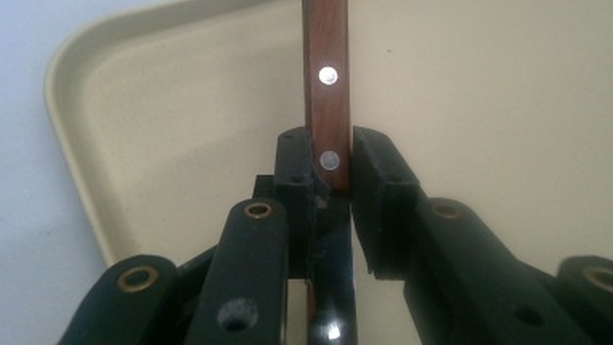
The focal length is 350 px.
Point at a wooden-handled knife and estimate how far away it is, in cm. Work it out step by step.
Position in the image: (326, 63)
Edge pixels: (303, 75), (348, 74)
Span in pixels = √((348 − 303)² + (75 − 74)²) = 45 px
Physical span ≈ 1.3 cm
Distance from the camera = focal length × physical span / span in pixels = 350 × 1.3 / 45 = 10.1 cm
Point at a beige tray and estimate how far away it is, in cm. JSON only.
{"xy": [196, 56], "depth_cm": 14.9}
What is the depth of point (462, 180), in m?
0.157
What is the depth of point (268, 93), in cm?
15.0
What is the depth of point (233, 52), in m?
0.154
